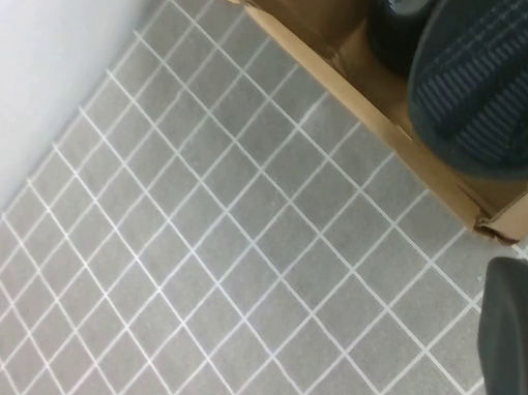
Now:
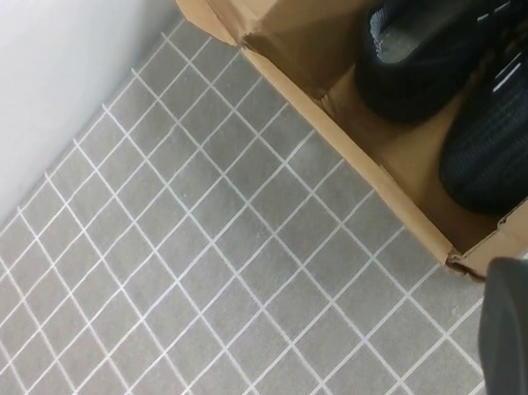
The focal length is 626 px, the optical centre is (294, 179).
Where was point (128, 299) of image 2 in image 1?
[144, 269]
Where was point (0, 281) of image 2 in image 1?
[14, 253]
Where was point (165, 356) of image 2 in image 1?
[184, 326]
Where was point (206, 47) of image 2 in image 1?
[210, 7]
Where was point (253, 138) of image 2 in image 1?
[263, 101]
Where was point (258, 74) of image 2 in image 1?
[265, 34]
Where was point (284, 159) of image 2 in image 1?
[297, 123]
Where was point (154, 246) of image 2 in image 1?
[167, 216]
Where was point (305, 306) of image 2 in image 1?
[324, 275]
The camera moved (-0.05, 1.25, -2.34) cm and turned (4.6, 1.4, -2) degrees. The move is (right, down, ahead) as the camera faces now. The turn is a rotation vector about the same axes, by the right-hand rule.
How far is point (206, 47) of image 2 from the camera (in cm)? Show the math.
Same point in image 1: (210, 7)
Lens distortion: small
With the camera's turn undone = (210, 7) rotated by (-4.6, -1.4, 2) degrees = (201, 56)
Disparity in y = 56 - 47 = 9 px, too small to triangulate
Estimated depth ≈ 62.2 cm
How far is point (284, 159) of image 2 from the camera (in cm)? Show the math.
Same point in image 1: (297, 123)
Lens distortion: small
With the camera's turn undone = (297, 123) rotated by (-4.6, -1.4, 2) degrees = (283, 173)
Disparity in y = 173 - 159 = 14 px
Pixels from centre = 173 - 179 = -6 px
Depth = (focal length · move down - pixels from centre · move ahead) / disparity = (626 · 1.25 - (-6) · (-2.34)) / 14 = (782.5 - 14.04) / 14 = 768.46 / 14 = 54.9 cm
